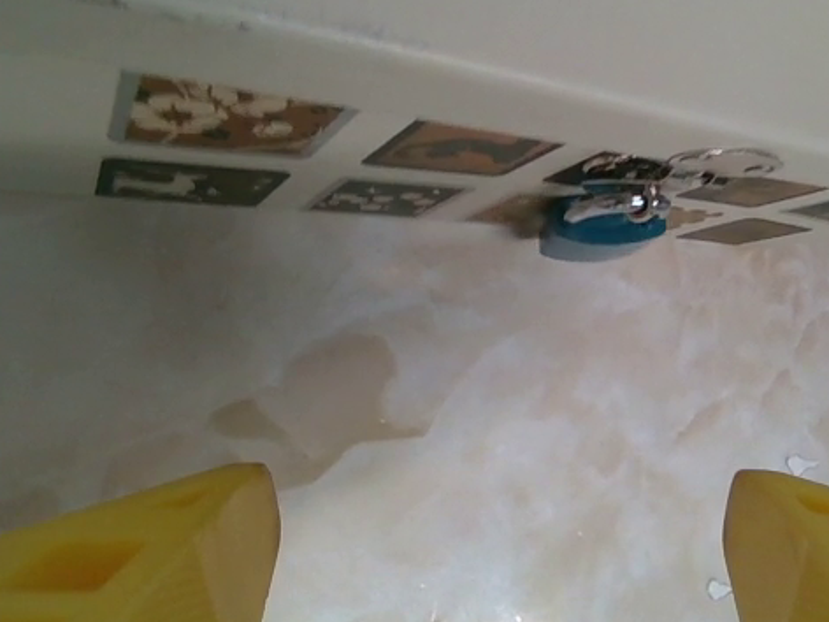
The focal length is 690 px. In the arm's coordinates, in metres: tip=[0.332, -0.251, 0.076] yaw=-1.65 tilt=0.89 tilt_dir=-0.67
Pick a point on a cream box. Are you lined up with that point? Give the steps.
Cream box: pixel (475, 0)
Going straight down, the gripper lands at: (333, 477)
Gap right in the image ≈ -0.021 m, after correcting for the viewing angle (in raw pixels, the point is right of the landing spot)
Gap up in the image ≈ 0.057 m
Image right, in the arm's axes = (cos(yaw), sin(yaw)) = (cos(-1.65), sin(-1.65)) = (-0.079, -0.997)
Image up, in the arm's axes = (-sin(yaw), cos(yaw)) = (0.997, -0.079)
Move = gap right × image right + gap up × image up = -0.021 × (-0.079, -0.997) + 0.057 × (0.997, -0.079) = (0.058, 0.016) m
Target = tip + move = (0.332, -0.251) + (0.058, 0.016) = (0.390, -0.235) m
Length of the move = √(0.058² + 0.016²) = 0.060 m
Lined up (within 0.02 m)? 0.060 ≥ 0.02, so no
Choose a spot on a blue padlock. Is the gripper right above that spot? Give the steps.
Blue padlock: pixel (599, 222)
Going straight down, the gripper lands at: (333, 477)
Gap right in the image ≈ 0.042 m
Gap up in the image ≈ 0.053 m
Image right, in the arm's axes = (cos(yaw), sin(yaw)) = (cos(-1.65), sin(-1.65)) = (-0.079, -0.997)
Image up, in the arm's axes = (-sin(yaw), cos(yaw)) = (0.997, -0.079)
Move = gap right × image right + gap up × image up = 0.042 × (-0.079, -0.997) + 0.053 × (0.997, -0.079) = (0.050, -0.046) m
Target = tip + move = (0.332, -0.251) + (0.050, -0.046) = (0.382, -0.297) m
Length of the move = √(0.050² + (-0.046)²) = 0.068 m
Lined up (within 0.02 m)? 0.068 ≥ 0.02, so no
